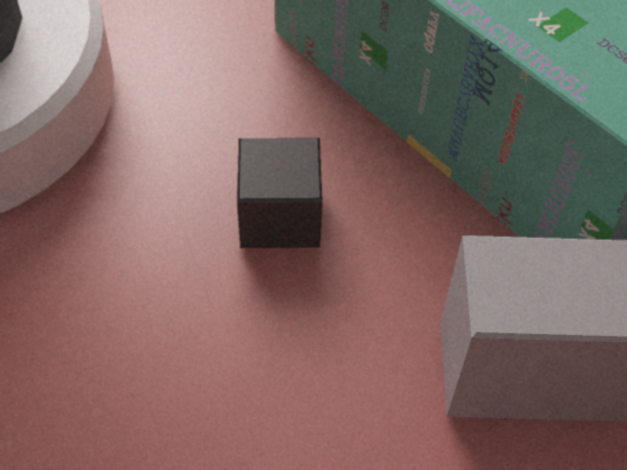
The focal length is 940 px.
[request] How much larger is the depth of the cube at x=279, y=193 than that of pixel x=461, y=366 (metres)? Roughly is fine. Return JSON.
[reply] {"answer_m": 0.04}
[request] Find the distance between pixel x=364, y=174 and the camera. (in metres) Roughly is fine. Return JSON.
[reply] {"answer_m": 0.34}
[request] Estimate the camera's range to pixel x=13, y=424. (in metres) Roughly is fine. Return JSON.
[reply] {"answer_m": 0.28}
[request] Give me the depth of pixel x=31, y=303. (in metres) Roughly is fine. Return JSON.
[reply] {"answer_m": 0.31}
[request] Pixel x=397, y=56: less than 0.8 m from camera? Return JSON.
[reply] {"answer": true}
[request] What is the true 3D distance from the cube at x=279, y=193 to pixel x=364, y=174 (metres)? Roughly is fine. Return JSON.
[reply] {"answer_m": 0.05}
[request] How far does pixel x=225, y=198 lie from the point of view of this shot (metres)? Roughly is fine. Return JSON.
[reply] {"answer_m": 0.33}
[request] How far does pixel x=192, y=89 lie from the point of view of this shot (metres)? Roughly is fine. Return JSON.
[reply] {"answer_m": 0.37}
